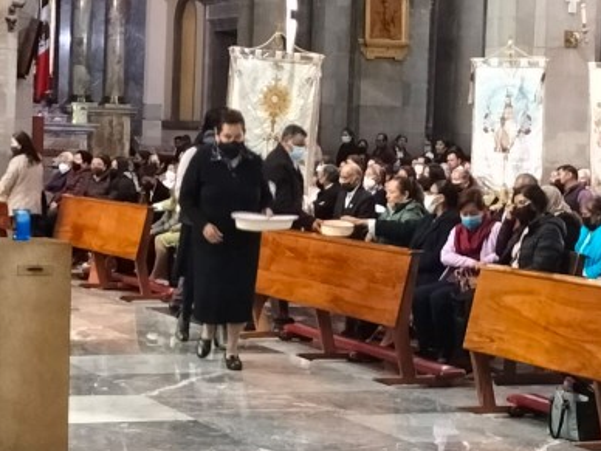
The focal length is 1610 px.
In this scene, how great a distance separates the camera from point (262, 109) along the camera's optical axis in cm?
1793

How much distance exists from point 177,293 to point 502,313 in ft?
16.3

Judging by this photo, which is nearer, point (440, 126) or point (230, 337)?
point (230, 337)

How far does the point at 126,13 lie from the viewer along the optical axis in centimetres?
3371

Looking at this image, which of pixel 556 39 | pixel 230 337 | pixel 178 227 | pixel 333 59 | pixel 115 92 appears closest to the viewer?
pixel 230 337

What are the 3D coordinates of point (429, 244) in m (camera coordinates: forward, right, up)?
(11.89, 0.95, -0.14)

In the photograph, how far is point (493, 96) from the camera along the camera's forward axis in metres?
18.2

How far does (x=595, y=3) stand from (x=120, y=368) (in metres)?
10.5

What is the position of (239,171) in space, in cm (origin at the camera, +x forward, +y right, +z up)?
(1083, -41, 36)

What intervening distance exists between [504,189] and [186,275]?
6279 mm

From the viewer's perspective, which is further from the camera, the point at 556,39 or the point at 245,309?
the point at 556,39

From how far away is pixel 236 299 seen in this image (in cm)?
1097

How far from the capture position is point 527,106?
17.9m

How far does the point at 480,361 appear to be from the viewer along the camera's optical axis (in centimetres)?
996

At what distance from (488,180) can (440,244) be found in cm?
683

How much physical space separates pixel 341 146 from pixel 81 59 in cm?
999

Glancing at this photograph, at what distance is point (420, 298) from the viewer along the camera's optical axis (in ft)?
37.9

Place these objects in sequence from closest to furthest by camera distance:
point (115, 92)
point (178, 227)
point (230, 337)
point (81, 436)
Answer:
point (81, 436)
point (230, 337)
point (178, 227)
point (115, 92)

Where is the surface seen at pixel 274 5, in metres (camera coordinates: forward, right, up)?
(26.36, -0.42, 3.61)

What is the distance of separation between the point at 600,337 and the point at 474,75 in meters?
10.1

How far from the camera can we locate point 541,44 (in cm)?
1939

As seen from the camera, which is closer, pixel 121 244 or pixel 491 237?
pixel 491 237

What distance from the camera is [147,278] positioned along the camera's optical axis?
50.6 feet
